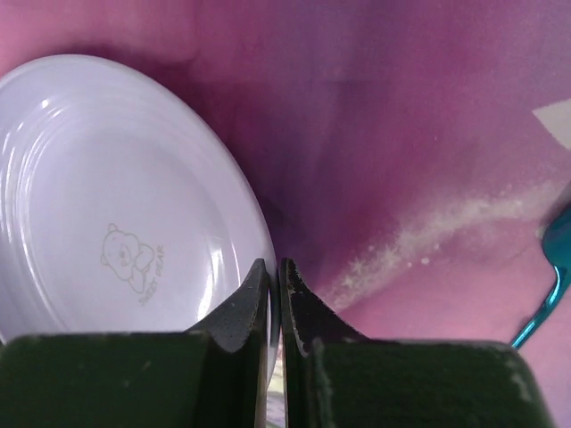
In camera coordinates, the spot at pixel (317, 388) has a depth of 3.3 centimetres.
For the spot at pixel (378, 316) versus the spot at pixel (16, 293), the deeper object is the spot at pixel (16, 293).
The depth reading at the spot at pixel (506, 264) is 14.3 centimetres.
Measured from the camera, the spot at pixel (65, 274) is 20.5 centimetres away.
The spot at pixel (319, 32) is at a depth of 11.8 centimetres.
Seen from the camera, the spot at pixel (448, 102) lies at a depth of 11.8 centimetres.
